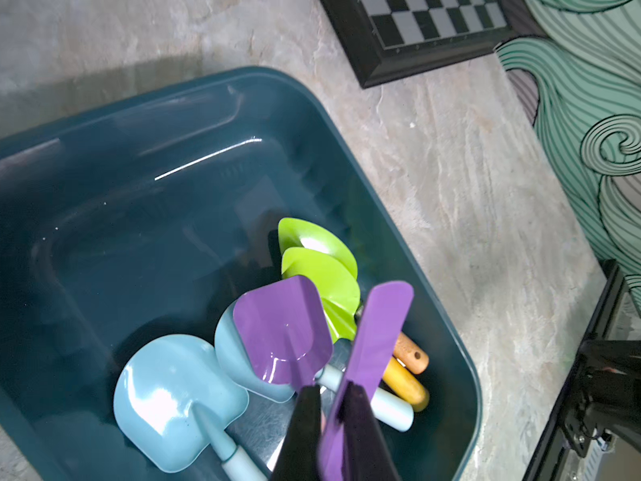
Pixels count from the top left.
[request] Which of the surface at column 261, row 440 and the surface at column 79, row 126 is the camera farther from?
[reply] surface at column 261, row 440
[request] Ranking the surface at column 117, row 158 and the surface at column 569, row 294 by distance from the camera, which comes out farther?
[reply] surface at column 569, row 294
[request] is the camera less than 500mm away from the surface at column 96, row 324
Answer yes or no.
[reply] yes
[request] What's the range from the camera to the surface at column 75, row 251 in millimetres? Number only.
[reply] 197
